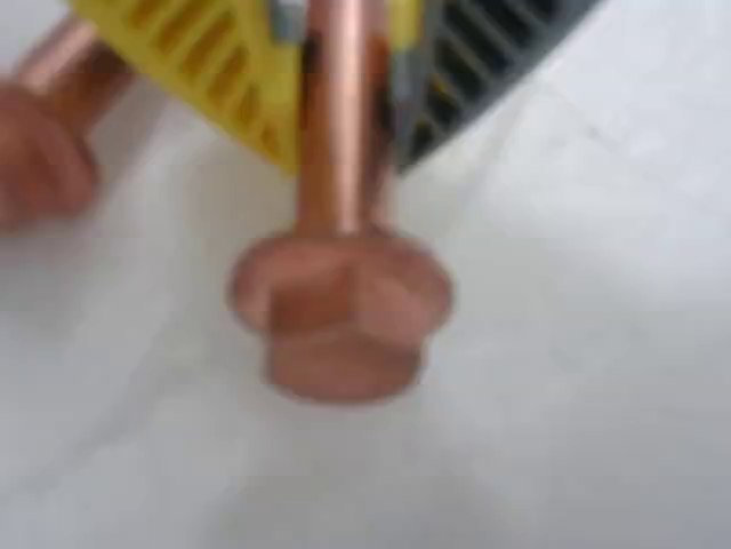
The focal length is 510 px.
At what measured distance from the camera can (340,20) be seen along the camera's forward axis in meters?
0.085

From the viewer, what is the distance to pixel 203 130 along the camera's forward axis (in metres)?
0.131

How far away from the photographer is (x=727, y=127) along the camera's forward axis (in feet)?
0.395

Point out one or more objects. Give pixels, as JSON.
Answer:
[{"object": "white sheet", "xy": [594, 376]}]

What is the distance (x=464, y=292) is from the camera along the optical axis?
14.3 cm

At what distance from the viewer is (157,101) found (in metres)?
0.131

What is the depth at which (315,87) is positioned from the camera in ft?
0.275

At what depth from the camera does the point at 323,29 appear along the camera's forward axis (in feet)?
0.279
